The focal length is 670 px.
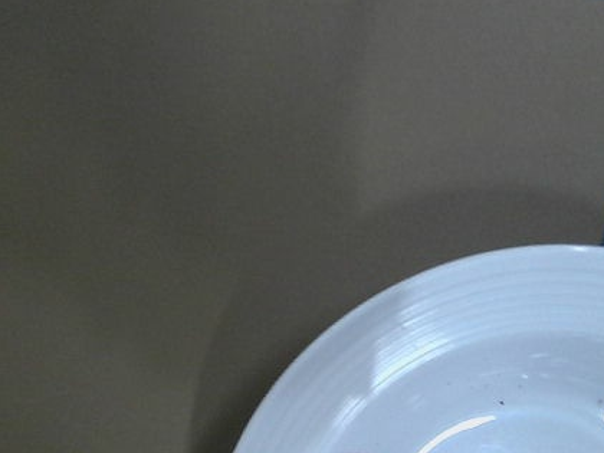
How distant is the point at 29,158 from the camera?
0.238 m

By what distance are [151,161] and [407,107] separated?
0.093m

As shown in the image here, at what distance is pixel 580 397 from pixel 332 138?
0.127 metres

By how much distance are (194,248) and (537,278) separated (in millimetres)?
117

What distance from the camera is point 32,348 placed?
0.790 feet

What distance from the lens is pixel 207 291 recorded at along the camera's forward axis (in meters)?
0.241

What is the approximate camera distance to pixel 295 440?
8.22 inches

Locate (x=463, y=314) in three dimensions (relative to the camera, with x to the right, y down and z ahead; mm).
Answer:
(51, 28, 209)

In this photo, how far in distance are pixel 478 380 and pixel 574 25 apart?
0.129m

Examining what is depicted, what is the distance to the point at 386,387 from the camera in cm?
21.2

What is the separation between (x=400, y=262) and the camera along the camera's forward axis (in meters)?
0.242

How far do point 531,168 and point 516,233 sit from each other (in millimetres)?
24

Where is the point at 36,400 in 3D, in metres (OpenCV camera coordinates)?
(-0.098, 0.064, 0.242)

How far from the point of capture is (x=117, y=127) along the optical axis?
239 millimetres

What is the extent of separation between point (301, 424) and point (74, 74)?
0.471ft

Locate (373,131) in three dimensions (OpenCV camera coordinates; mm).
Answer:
(25, -34, 241)

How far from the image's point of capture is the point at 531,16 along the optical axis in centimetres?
24.0

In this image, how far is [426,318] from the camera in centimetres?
20.8
